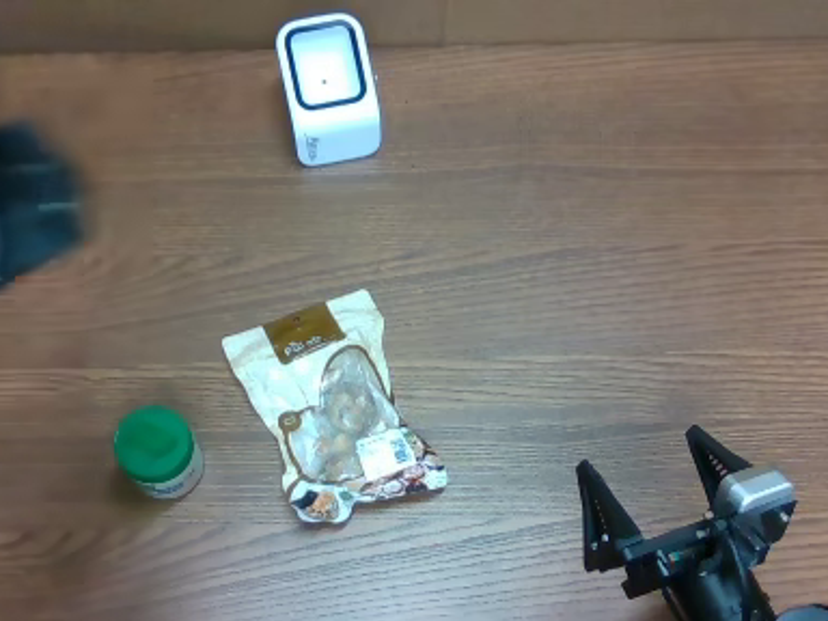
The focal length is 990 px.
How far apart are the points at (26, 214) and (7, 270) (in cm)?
2.9
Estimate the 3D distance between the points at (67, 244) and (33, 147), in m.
0.049
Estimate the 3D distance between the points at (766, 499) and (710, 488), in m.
0.048
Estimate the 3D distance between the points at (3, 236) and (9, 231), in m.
0.004
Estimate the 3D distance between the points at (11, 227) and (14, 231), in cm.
0.2
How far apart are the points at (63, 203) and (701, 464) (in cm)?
52.0
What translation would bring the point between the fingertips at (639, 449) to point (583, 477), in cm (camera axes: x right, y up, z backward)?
-4.6, -2.0, 1.4
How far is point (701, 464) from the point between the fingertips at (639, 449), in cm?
5.5
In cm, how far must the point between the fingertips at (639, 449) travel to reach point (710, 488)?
6.7
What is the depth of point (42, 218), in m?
0.463
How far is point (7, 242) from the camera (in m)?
0.466
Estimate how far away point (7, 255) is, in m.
0.467
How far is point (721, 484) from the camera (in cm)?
76.1
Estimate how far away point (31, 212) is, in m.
0.462
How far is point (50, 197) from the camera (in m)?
0.480
